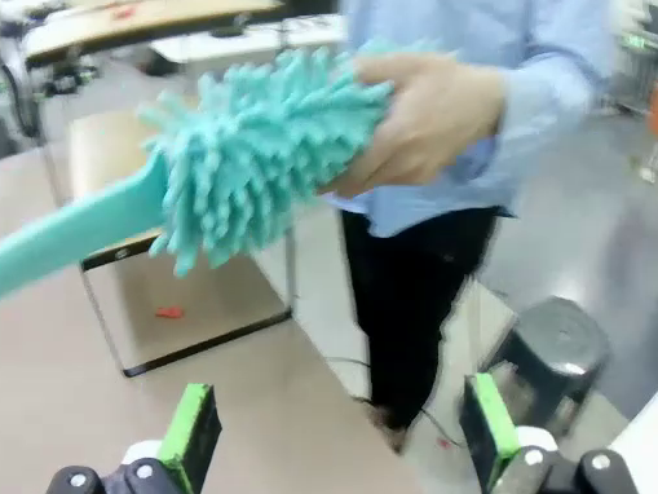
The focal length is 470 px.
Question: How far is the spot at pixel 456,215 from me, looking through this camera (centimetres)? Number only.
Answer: 66.7

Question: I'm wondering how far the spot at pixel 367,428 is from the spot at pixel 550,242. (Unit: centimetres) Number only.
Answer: 205.5

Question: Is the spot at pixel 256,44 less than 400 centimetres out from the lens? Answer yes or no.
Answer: yes

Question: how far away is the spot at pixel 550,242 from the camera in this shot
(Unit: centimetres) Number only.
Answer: 216.6

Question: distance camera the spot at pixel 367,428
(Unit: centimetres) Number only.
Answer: 42.4

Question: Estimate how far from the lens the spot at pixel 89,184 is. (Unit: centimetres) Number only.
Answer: 47.7

